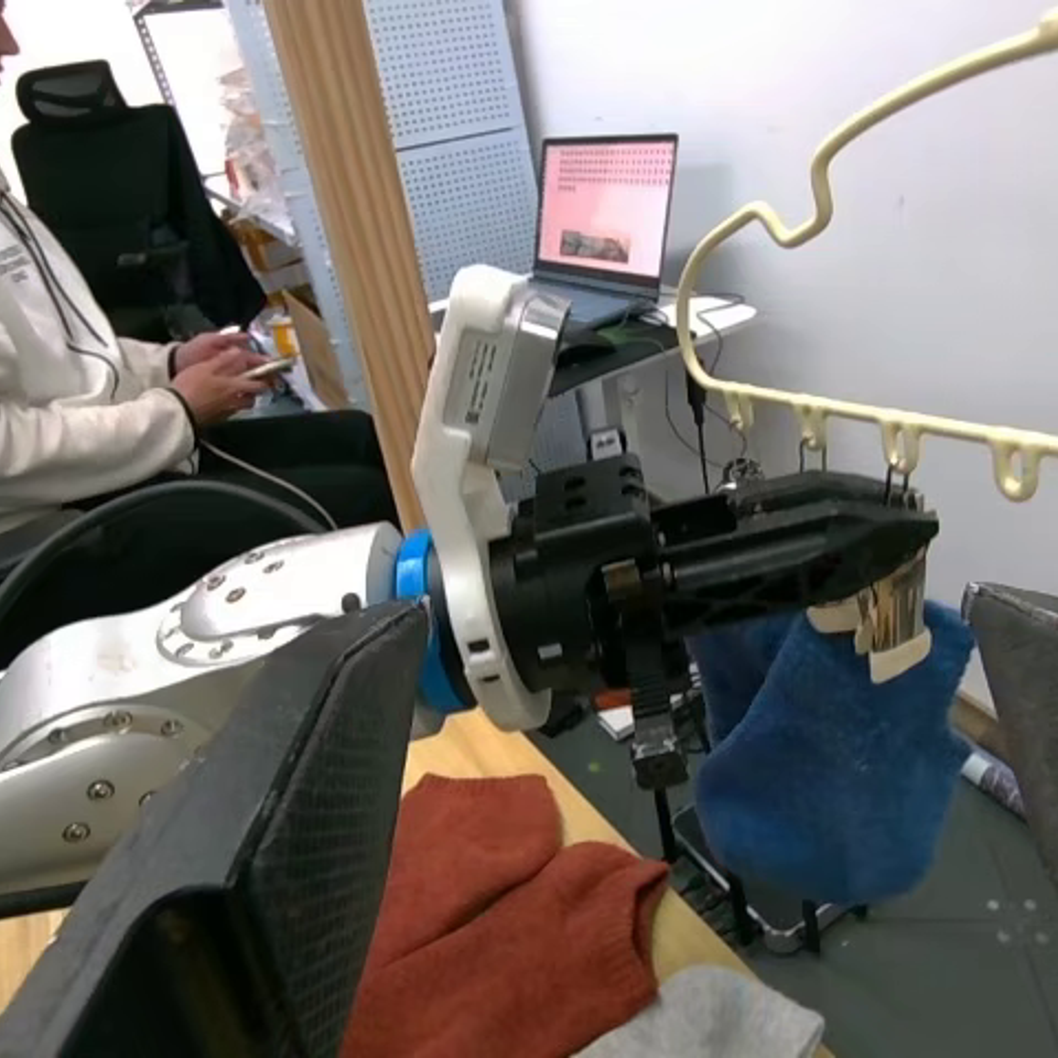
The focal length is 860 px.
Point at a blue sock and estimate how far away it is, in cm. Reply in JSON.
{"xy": [829, 776], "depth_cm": 28.2}
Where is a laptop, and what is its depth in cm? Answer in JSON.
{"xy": [609, 186], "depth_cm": 134.0}
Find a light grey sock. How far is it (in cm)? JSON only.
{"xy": [710, 1012], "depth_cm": 33.7}
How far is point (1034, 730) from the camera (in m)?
0.092
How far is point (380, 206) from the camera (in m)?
0.471
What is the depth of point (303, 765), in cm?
6.9
